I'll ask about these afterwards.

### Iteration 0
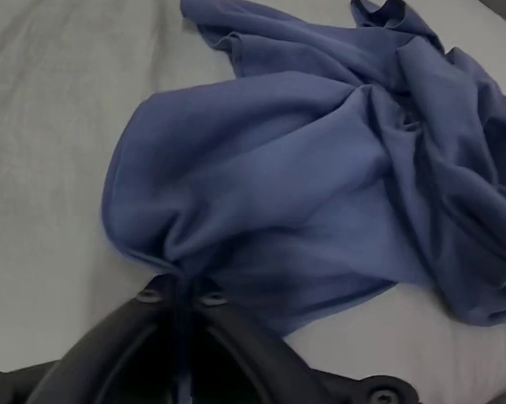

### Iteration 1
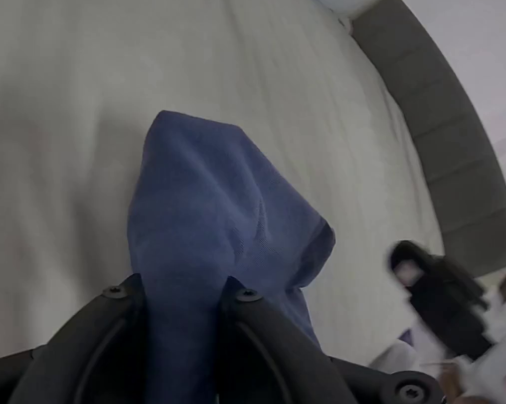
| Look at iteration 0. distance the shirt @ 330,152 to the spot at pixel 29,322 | 17.0 centimetres |
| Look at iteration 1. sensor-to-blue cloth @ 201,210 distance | 12.2 centimetres |
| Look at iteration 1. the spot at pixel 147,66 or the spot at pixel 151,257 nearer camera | The spot at pixel 151,257 |
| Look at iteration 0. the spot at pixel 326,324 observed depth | 13.9 centimetres |
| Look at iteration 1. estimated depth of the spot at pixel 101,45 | 17.2 centimetres |
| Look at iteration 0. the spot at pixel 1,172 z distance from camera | 11.2 centimetres |
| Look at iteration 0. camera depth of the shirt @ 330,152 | 14.9 centimetres |
